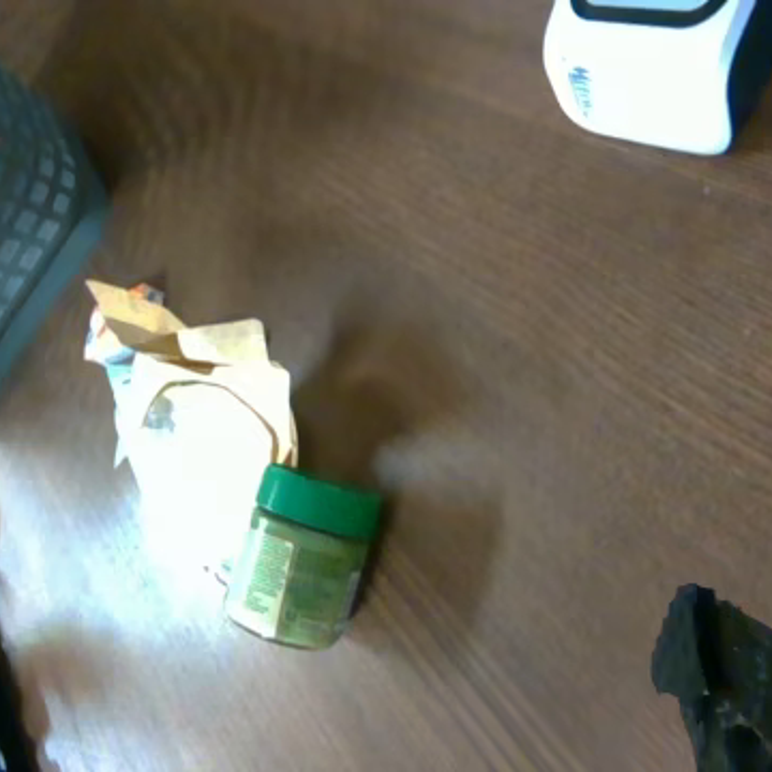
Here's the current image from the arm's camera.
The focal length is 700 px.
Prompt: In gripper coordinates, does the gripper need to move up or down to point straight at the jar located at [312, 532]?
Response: down

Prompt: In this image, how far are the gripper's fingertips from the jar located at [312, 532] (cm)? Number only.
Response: 25.7

